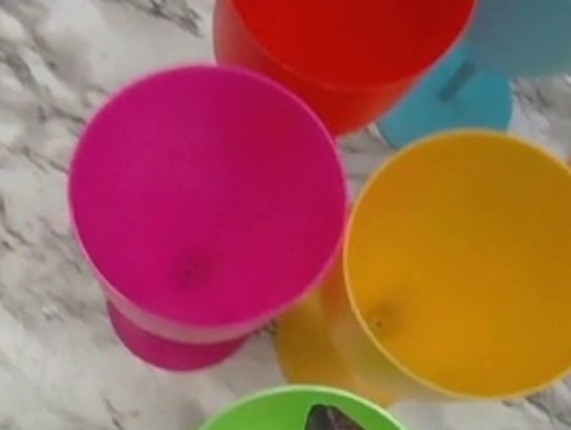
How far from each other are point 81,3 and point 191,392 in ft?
0.692

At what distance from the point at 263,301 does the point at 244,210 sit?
0.150 feet

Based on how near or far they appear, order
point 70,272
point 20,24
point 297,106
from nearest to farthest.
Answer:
point 297,106
point 70,272
point 20,24

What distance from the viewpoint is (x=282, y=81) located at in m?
0.270

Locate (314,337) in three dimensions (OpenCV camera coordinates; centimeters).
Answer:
(1.2, 5.4, 36.5)

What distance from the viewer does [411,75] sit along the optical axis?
292mm

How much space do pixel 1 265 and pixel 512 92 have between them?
281mm

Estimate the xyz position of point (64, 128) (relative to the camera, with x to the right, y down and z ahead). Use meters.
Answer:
(-0.113, -0.044, 0.420)

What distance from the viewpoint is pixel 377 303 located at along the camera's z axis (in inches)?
14.38

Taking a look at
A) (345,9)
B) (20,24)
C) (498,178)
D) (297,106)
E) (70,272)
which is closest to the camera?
(297,106)

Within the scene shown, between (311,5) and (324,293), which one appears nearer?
(324,293)

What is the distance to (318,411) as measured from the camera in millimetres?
135

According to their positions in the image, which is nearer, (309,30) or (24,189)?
(309,30)

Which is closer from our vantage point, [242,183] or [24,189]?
[242,183]

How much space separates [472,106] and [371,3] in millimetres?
150

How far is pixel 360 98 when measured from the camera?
0.271 m

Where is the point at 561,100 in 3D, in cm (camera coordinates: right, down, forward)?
(14.4, -5.8, 46.9)

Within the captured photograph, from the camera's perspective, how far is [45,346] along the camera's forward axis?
38.9cm

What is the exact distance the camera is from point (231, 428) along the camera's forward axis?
244 millimetres

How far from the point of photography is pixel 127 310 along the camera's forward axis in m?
0.247

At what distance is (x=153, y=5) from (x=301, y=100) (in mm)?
212

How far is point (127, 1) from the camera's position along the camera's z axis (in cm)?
44.4

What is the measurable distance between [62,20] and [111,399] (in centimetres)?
19.8
